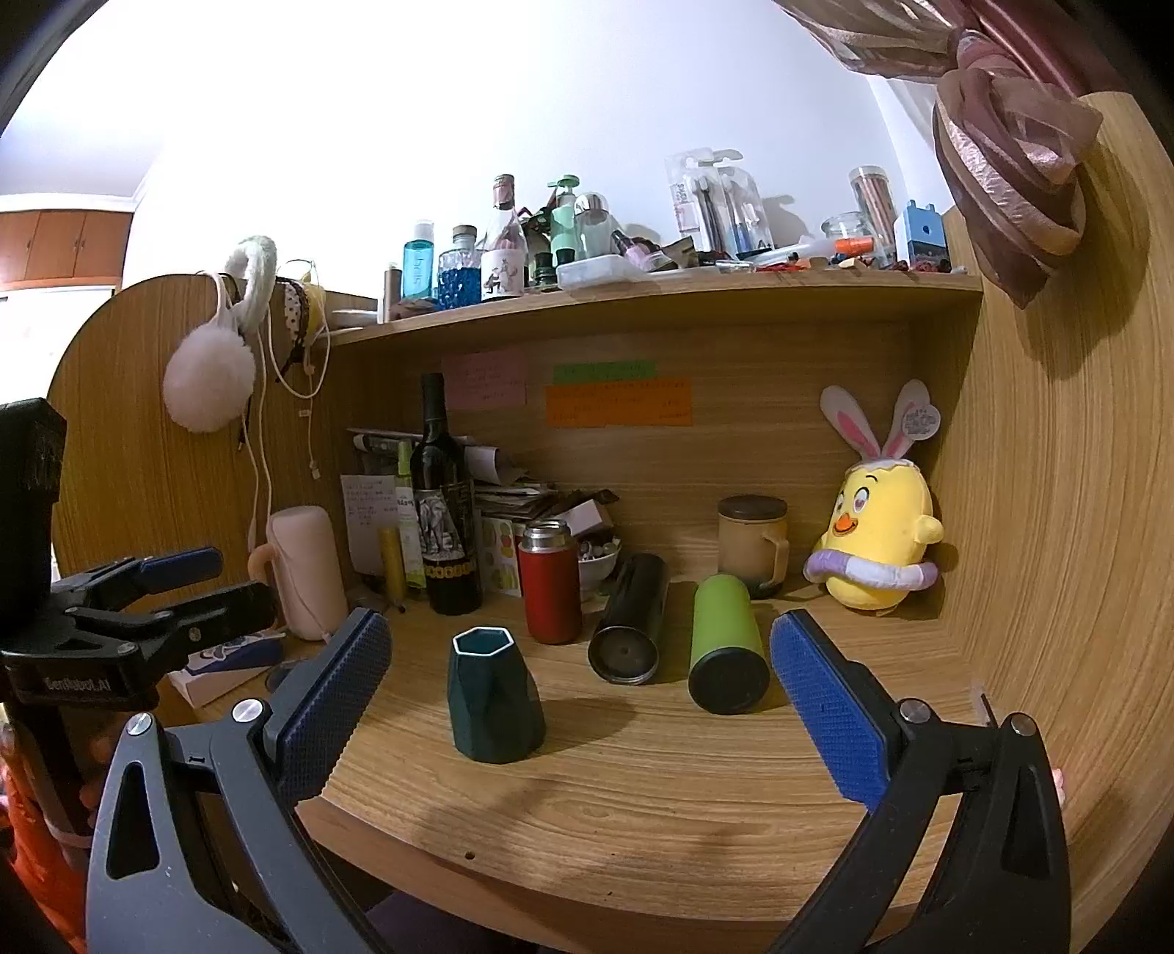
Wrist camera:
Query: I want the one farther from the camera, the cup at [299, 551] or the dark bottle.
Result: dark bottle
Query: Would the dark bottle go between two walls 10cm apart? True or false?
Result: True.
